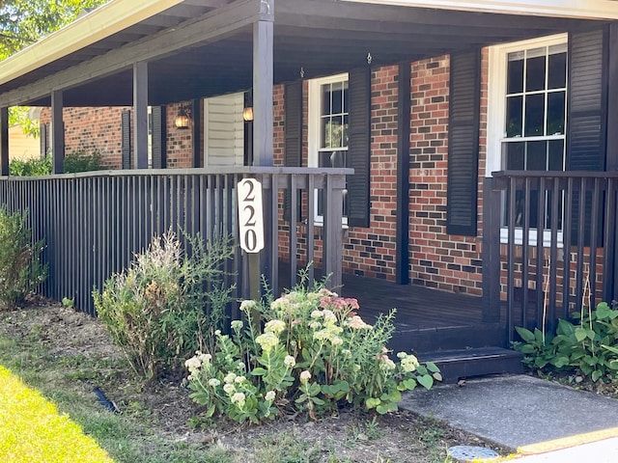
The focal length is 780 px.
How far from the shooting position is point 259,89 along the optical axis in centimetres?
506

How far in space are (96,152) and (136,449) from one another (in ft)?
39.2

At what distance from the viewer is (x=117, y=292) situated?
5605 mm

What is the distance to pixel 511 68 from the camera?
706cm

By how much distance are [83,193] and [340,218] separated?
376cm

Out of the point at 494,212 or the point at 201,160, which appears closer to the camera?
the point at 494,212

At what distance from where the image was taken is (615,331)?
5.46 metres

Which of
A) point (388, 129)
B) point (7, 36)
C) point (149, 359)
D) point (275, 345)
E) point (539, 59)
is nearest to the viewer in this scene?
point (275, 345)

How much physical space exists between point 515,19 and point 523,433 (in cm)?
323

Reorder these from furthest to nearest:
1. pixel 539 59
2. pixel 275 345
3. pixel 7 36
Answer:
pixel 7 36 → pixel 539 59 → pixel 275 345

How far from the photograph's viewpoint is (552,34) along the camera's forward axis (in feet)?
21.3

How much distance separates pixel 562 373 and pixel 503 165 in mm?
2230

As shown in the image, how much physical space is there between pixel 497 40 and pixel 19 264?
541cm

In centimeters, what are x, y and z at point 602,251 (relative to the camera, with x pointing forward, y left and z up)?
(615, -230, -16)

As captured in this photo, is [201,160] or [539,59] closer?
[539,59]

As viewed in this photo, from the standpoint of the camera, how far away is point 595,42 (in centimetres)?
605

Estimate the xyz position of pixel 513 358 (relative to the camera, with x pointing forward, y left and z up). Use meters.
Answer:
(5.62, -1.46, -0.91)

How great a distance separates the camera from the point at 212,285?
5461mm

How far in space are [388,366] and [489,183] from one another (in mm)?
1851

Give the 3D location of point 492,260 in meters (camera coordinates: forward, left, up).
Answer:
(5.77, -1.35, -0.22)

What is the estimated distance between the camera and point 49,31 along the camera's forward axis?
65.1 ft

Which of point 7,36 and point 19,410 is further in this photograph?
point 7,36

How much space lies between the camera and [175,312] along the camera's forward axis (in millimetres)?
5246
